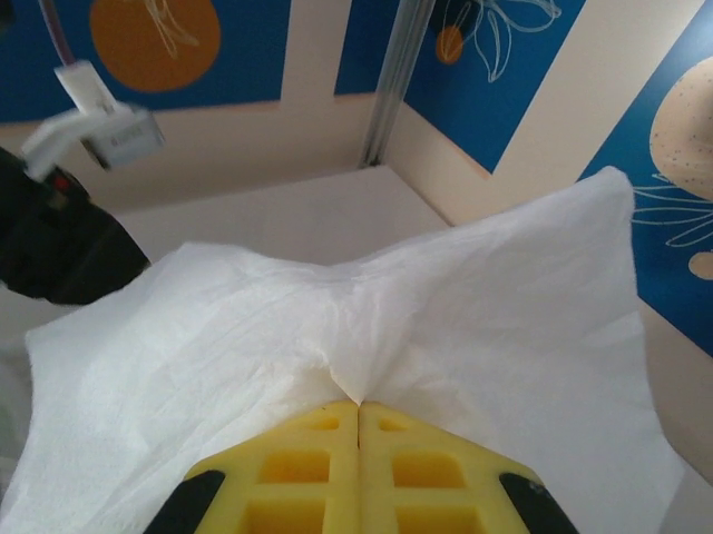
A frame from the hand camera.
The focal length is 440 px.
The picture puts the spot at column 64, row 277 at a depth of 25.3cm.
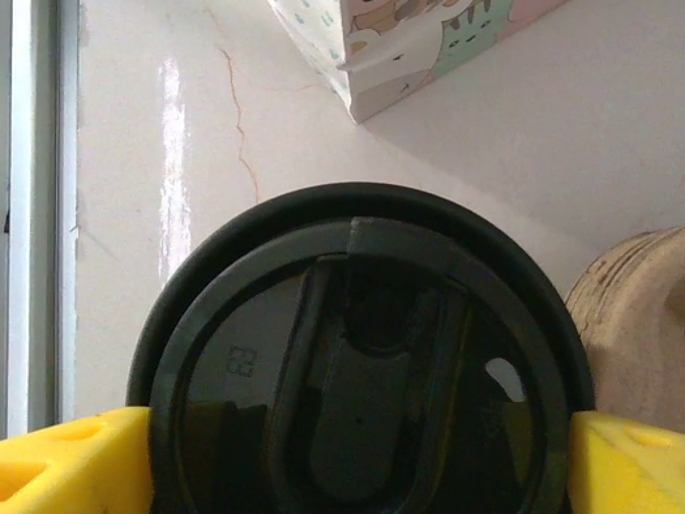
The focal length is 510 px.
The picture puts the spot at column 201, row 355 at a depth of 8.7cm.
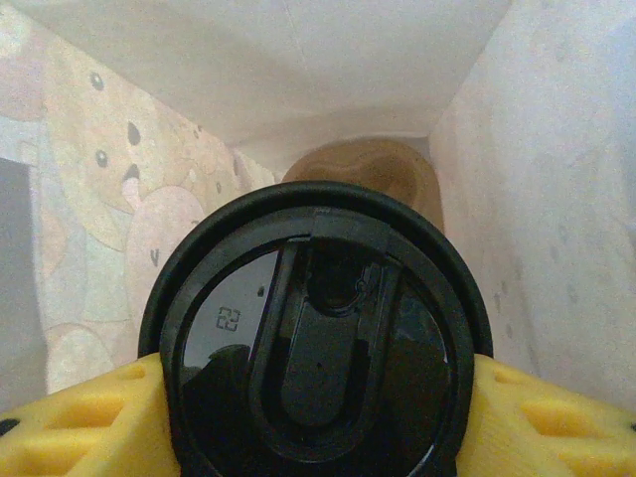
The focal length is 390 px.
The picture puts the spot at column 357, row 239 at a depth of 7.7cm.
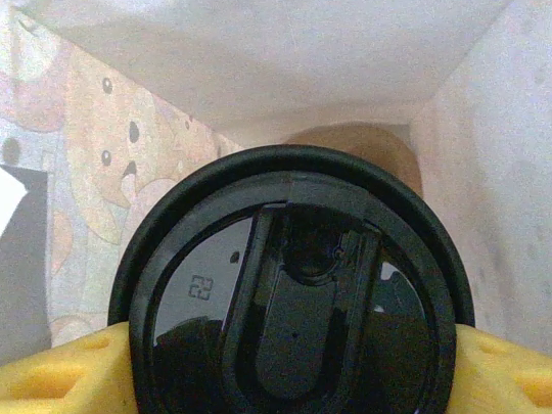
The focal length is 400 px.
The picture puts the spot at column 442, row 404 at a depth of 8.2cm.
